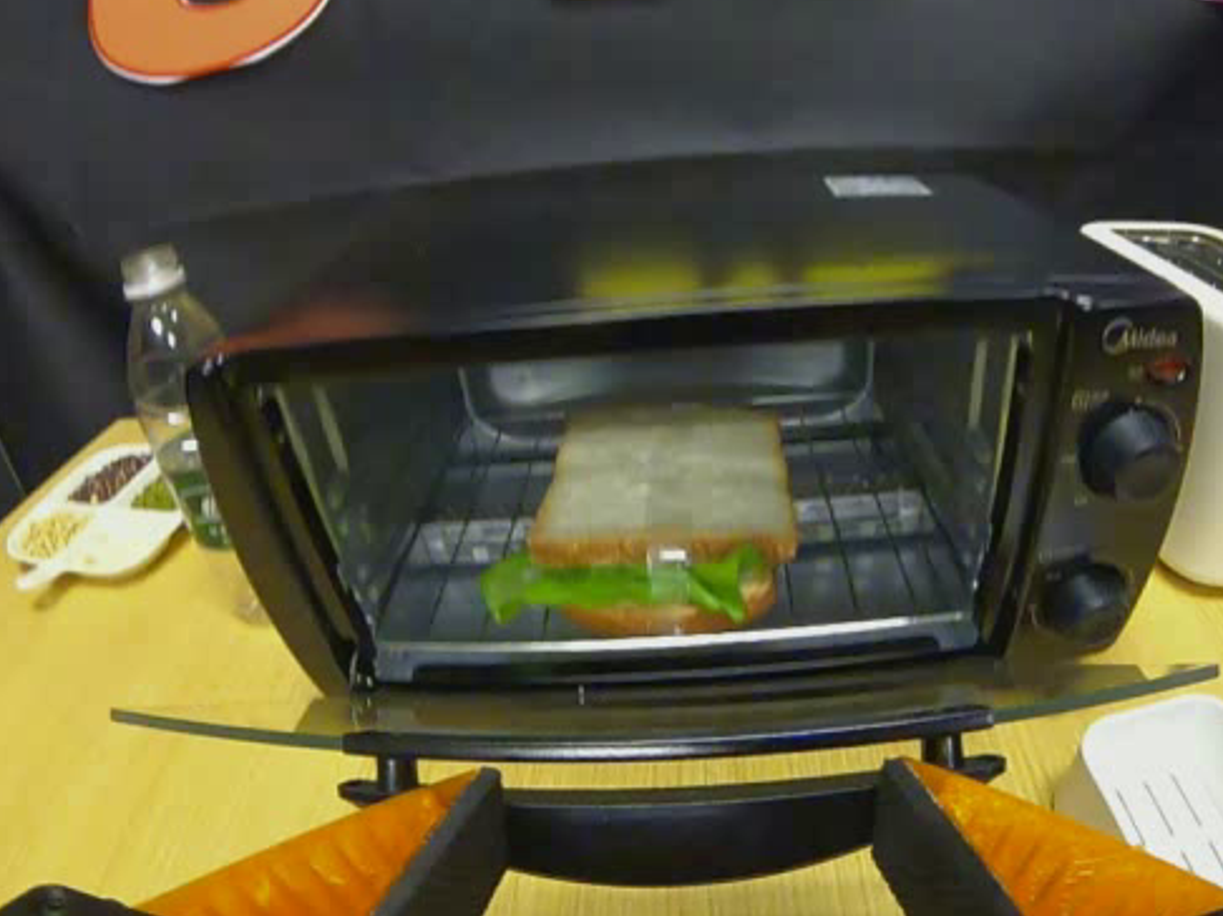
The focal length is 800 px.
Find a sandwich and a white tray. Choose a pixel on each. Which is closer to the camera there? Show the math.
Sandwich: pixel (663, 544), depth ≈ 28.5 cm
White tray: pixel (1176, 783), depth ≈ 24.0 cm
Comparison: 24.0 < 28.5
Answer: white tray
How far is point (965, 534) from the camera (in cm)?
29.8
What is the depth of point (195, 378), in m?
0.213
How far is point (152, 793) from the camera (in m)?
0.259
